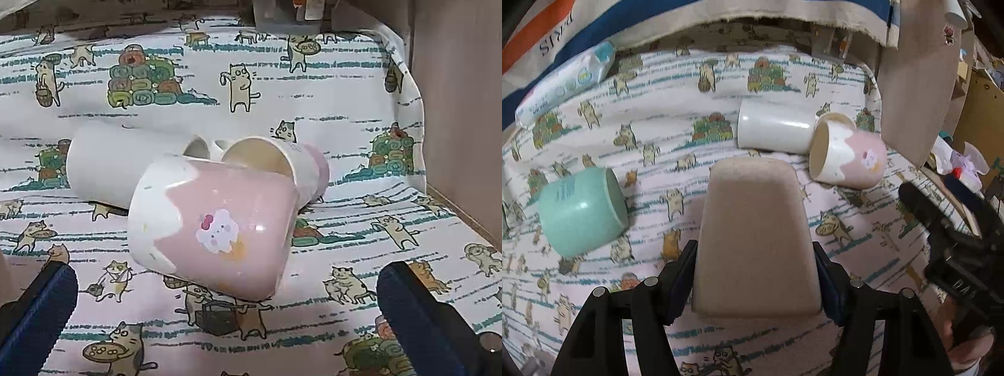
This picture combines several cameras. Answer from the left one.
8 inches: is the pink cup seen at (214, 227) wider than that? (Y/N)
N

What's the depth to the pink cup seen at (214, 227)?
7.8 inches

